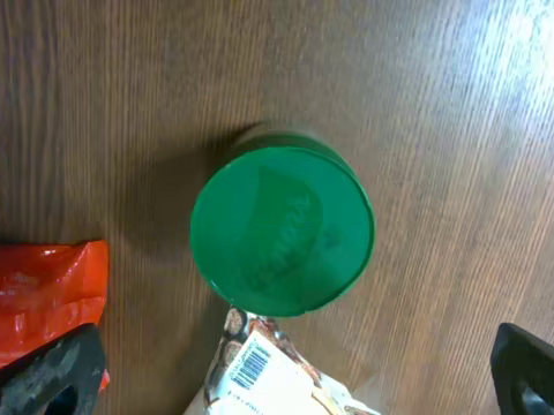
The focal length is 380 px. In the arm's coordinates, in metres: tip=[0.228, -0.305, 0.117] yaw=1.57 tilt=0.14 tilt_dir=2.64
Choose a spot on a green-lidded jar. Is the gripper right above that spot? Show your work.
Green-lidded jar: at (283, 228)
Spot straight below the gripper: (293, 265)
Error right in the image ≈ -0.003 m
Error up in the image ≈ 0.014 m
Image right, in the arm's axes = (cos(yaw), sin(yaw)) = (cos(1.57), sin(1.57)) = (0.001, 1.000)
Image up, in the arm's axes = (-sin(yaw), cos(yaw)) = (-1.000, 0.001)
Move = error right * image right + error up * image up = -0.003 * (0.001, 1.000) + 0.014 * (-1.000, 0.001) = (-0.014, -0.003) m
New position = tip + move = (0.228, -0.305) + (-0.014, -0.003) = (0.214, -0.308) m
Length of the move = sqrt((-0.014)^2 + (-0.003)^2) = 0.014 m
Lined up (within 0.02 m)? 0.014 < 0.02, so yes
